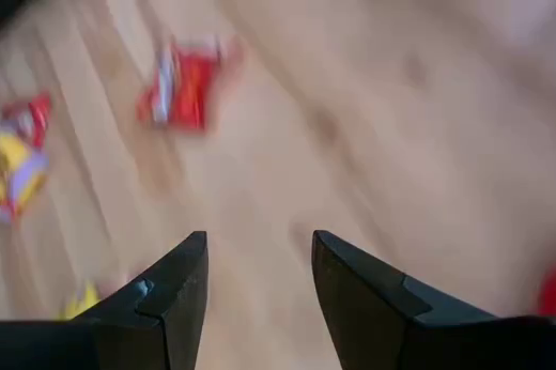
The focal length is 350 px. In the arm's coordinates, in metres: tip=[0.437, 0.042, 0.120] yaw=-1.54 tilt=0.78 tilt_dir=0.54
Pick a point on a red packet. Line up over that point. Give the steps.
Red packet: pixel (25, 116)
Spot straight below the gripper: (339, 274)
Gap right in the image: about -0.302 m
Gap up in the image: about 0.168 m
Image right, in the arm's axes = (cos(yaw), sin(yaw)) = (cos(-1.54), sin(-1.54)) = (0.031, -1.000)
Image up, in the arm's axes = (-sin(yaw), cos(yaw)) = (1.000, 0.031)
Move = gap right * image right + gap up * image up = -0.302 * (0.031, -1.000) + 0.168 * (1.000, 0.031) = (0.159, 0.307) m
Goal = tip + move = (0.437, 0.042) + (0.159, 0.307) = (0.596, 0.349) m
Distance to move = sqrt(0.159^2 + 0.307^2) = 0.346 m
Lined up to begin with (within 0.02 m)? 0.346 >= 0.02, so no
